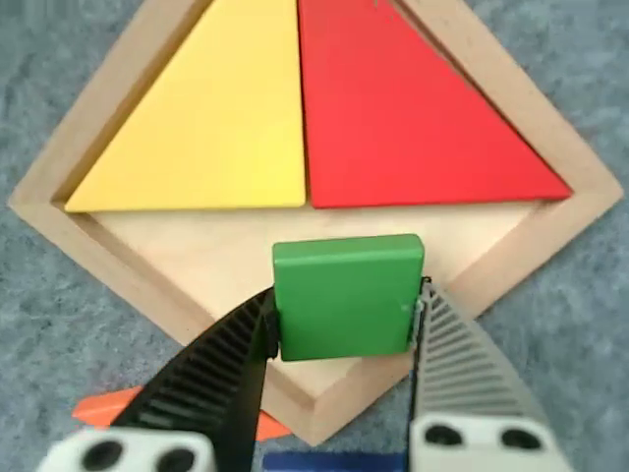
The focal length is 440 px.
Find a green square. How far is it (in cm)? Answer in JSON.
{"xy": [347, 294], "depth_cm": 11.4}
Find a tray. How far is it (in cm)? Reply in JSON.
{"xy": [39, 206], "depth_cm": 12.6}
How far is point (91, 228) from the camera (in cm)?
13.1
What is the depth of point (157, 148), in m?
0.118
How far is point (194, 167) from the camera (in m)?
0.119
